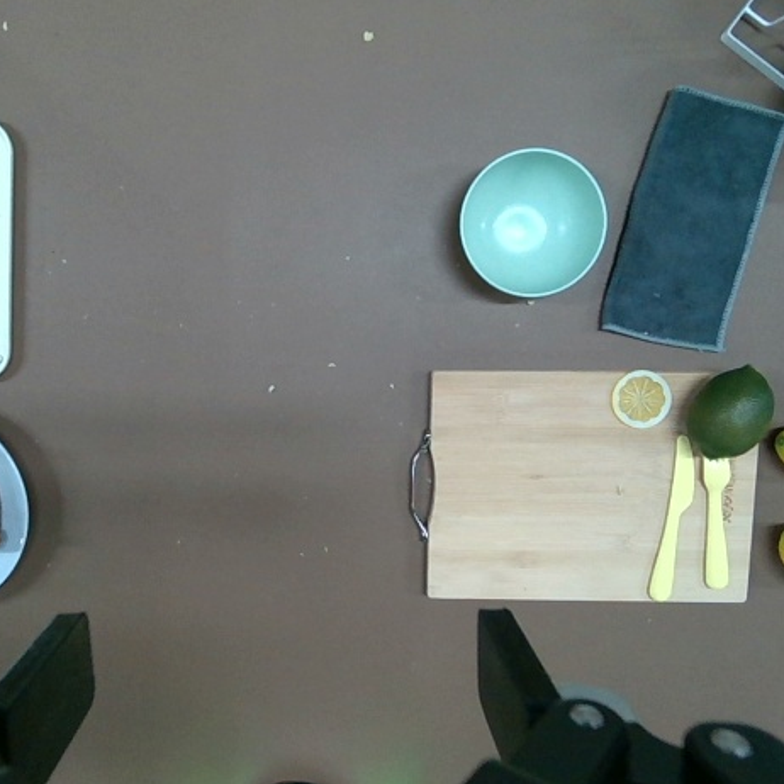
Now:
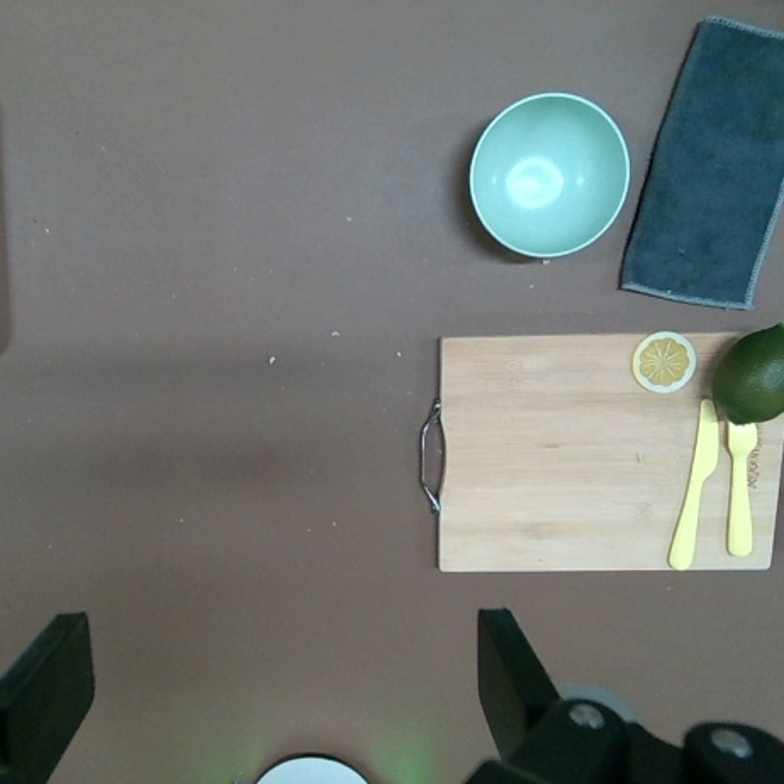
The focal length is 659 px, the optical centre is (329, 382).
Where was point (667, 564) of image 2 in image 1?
[647, 595]
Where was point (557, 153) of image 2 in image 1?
[541, 203]
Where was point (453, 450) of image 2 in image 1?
[442, 479]
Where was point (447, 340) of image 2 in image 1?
[437, 373]
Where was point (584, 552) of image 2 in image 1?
[567, 581]
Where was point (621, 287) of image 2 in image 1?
[601, 328]
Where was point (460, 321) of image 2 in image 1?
[450, 356]
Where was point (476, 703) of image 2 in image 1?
[461, 732]
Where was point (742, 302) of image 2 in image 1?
[714, 345]
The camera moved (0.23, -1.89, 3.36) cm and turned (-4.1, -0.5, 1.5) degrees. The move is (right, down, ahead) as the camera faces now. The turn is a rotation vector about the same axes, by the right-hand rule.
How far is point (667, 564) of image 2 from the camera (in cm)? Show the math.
In image 1: (647, 595)
Lens distortion: small
Without the rotation = (647, 595) rotated by (4.1, 0.5, -1.5) degrees = (653, 537)
Disparity in y = 537 - 564 = -27 px
Pixels from centre = 537 - 382 = 155 px
Depth = (focal length · move down - pixels from centre · move ahead) / disparity = (659 · (-1.89) - 155 · 3.36) / (-27) = (-1245.51 - 520.8) / (-27) = -1766.31 / (-27) = 65.4 cm
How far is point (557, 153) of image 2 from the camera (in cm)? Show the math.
In image 1: (541, 203)
Lens distortion: small
Without the rotation = (541, 203) rotated by (4.1, 0.5, -1.5) degrees = (547, 145)
Disparity in x = 547 - 557 = -10 px
Pixels from centre = 547 - 329 = 218 px
Depth = (focal length · move right - pixels from centre · move ahead) / disparity = (659 · 0.23 - 218 · 3.36) / (-10) = (151.57 - 732.48) / (-10) = -580.91 / (-10) = 58.1 cm
